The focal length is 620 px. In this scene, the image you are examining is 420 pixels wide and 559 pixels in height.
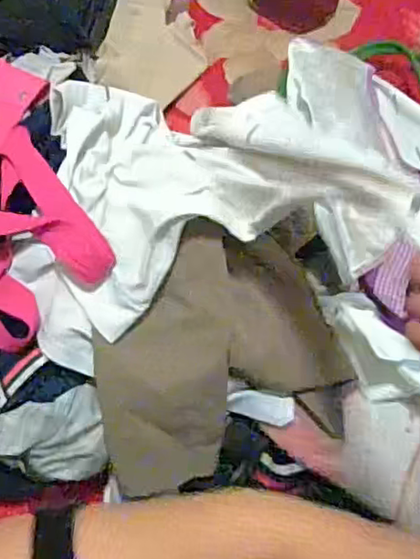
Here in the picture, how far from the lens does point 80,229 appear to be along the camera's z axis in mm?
667

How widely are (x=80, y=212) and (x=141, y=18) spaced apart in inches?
19.11

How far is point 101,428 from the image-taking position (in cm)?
68.5

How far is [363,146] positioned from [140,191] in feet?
0.996

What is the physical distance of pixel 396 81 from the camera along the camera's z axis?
950mm

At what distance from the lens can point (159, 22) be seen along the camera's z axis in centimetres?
99.6

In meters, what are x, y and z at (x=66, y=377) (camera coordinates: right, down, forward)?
(-0.158, 0.103, 0.679)

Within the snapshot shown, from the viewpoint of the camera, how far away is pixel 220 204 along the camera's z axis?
616mm

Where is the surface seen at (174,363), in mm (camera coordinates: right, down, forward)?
(-40, 86, 681)

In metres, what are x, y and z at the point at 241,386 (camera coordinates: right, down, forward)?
(0.032, 0.116, 0.729)

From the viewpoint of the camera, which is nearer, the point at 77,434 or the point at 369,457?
the point at 77,434

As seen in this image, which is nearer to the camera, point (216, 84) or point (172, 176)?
point (172, 176)

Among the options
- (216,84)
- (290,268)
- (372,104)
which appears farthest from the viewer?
(216,84)

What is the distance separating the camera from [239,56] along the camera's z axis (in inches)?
38.49

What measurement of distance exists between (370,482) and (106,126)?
1.674 ft

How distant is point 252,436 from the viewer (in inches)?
29.71

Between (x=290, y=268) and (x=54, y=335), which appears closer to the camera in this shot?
(x=54, y=335)

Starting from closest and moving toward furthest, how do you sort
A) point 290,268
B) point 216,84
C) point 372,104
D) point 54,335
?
point 54,335 < point 290,268 < point 372,104 < point 216,84

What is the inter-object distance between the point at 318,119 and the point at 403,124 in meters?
0.169

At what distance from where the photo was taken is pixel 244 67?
3.176 ft

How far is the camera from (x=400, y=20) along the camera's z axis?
105.1 cm

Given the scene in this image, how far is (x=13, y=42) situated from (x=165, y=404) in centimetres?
59.3

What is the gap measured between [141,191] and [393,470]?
426mm
